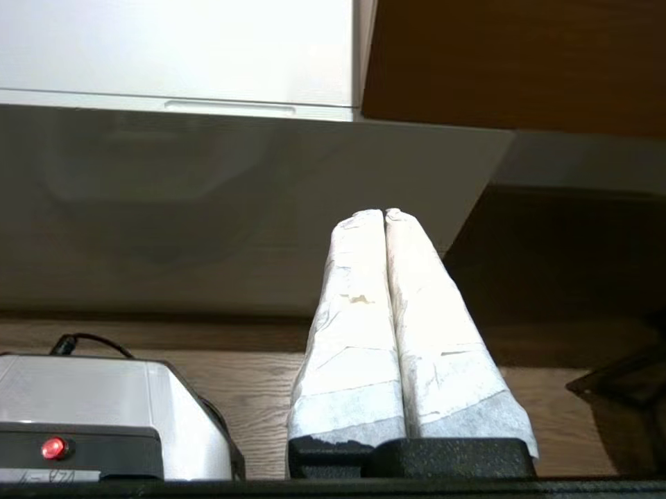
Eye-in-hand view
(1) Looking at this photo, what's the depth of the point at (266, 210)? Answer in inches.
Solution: Somewhere near 22.2 in.
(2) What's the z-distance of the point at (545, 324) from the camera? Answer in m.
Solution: The camera is 0.957 m from the point at (545, 324).
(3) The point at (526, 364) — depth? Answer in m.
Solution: The depth is 0.911 m.
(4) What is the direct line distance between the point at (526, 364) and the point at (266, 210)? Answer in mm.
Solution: Roughly 662 mm.
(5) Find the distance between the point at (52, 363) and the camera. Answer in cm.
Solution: Estimated at 63.3 cm.
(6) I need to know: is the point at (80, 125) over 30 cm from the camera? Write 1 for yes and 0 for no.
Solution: 1
